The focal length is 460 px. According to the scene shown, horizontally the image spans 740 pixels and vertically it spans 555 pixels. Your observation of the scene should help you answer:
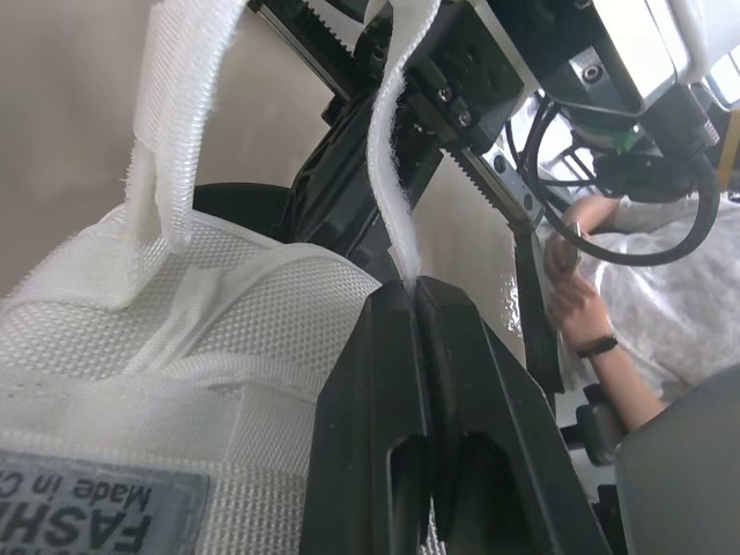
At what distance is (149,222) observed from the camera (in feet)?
0.29

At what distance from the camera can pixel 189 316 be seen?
84mm

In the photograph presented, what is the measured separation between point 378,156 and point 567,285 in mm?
777

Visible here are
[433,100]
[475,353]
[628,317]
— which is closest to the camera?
[475,353]

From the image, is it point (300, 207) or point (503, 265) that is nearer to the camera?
point (300, 207)

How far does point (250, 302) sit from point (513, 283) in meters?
0.24

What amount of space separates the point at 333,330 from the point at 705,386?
0.27m

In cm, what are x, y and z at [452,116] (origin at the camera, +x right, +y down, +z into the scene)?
(2.2, -4.4, 12.6)

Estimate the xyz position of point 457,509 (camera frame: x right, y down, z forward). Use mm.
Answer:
(11, 32, 61)

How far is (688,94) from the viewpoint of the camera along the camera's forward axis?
0.374ft

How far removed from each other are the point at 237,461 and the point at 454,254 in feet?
0.67

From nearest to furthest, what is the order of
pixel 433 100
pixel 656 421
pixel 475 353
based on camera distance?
pixel 475 353
pixel 433 100
pixel 656 421

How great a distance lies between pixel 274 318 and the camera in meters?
0.09

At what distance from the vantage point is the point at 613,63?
0.306 ft

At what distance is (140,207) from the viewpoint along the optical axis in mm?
87

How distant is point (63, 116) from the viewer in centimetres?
13.2

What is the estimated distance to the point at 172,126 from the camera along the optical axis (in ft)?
0.22

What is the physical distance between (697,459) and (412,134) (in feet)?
0.77

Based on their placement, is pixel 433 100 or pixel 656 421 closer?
pixel 433 100

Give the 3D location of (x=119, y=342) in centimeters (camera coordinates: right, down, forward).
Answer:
(-4.5, 1.2, 7.9)

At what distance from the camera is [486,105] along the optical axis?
0.427 ft

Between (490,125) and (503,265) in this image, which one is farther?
(503,265)
